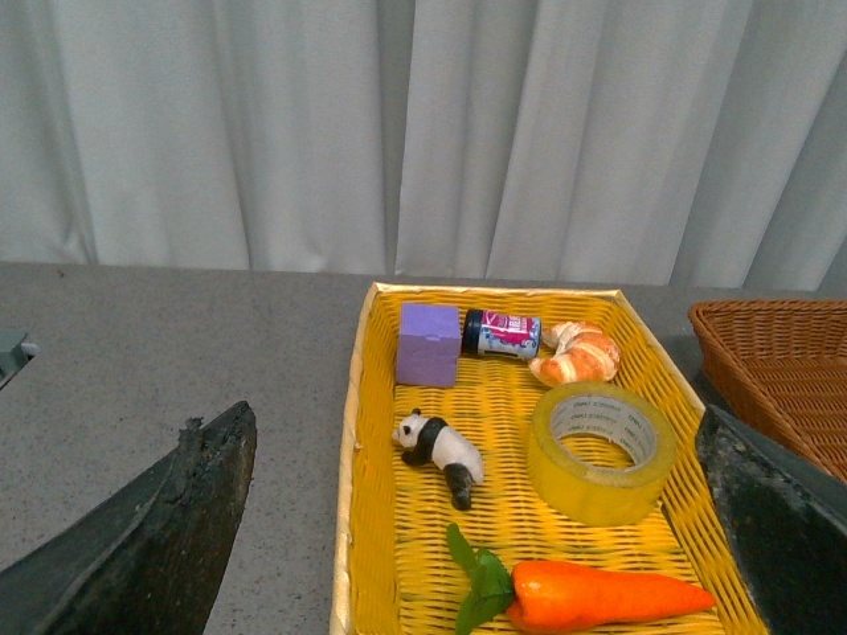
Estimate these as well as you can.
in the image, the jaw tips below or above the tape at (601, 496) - Above
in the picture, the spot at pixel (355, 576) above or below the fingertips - Below
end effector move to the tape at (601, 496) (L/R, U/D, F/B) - Right by 12 cm, down by 23 cm and forward by 19 cm
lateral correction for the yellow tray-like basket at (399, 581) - Left
